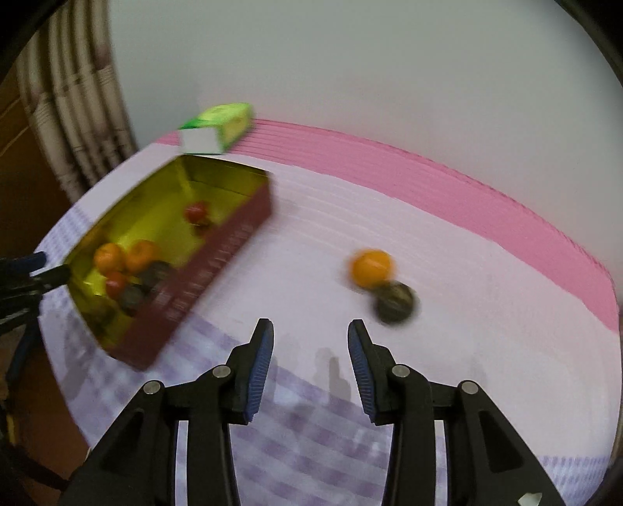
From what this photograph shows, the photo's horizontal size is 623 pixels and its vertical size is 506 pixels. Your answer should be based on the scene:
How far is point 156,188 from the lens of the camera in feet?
0.899

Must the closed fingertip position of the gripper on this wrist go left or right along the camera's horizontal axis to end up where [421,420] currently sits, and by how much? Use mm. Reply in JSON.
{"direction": "right", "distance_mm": 30}

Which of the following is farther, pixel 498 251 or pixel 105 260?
pixel 498 251

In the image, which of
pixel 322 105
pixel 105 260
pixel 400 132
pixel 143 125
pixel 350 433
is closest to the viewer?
pixel 350 433

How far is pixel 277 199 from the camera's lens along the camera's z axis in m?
0.293

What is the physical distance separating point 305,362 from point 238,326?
2.54 inches

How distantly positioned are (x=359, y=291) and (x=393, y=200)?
0.152 metres

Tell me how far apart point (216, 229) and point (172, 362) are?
12.2 centimetres

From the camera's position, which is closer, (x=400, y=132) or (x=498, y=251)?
(x=498, y=251)

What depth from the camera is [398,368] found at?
0.076 metres

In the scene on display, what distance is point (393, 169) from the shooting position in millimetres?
344

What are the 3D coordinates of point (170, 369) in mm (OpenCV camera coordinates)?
(-119, 89, 164)

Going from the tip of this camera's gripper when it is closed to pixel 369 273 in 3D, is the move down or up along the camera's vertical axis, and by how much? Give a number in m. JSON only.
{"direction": "up", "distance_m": 0.030}

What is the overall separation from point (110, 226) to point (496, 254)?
1.651ft

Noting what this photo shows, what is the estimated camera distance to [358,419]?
0.486ft

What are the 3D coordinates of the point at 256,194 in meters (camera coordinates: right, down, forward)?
(-0.053, -0.069, 0.223)

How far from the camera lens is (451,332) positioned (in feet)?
0.617

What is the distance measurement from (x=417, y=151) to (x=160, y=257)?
1.446 ft

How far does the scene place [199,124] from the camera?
0.335m

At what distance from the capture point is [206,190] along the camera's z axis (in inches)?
12.05

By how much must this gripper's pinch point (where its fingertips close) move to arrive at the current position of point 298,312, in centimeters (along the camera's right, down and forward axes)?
(-1.2, 0.4, 7.3)

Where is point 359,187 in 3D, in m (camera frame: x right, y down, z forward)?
(0.068, -0.107, 0.313)

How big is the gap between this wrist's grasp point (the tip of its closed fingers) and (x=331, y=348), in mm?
64

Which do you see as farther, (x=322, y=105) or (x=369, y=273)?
(x=322, y=105)

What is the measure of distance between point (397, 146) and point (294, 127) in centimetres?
21.3

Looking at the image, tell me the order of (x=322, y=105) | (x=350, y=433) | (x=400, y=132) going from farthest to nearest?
(x=322, y=105) → (x=400, y=132) → (x=350, y=433)

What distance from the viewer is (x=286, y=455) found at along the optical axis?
130 millimetres
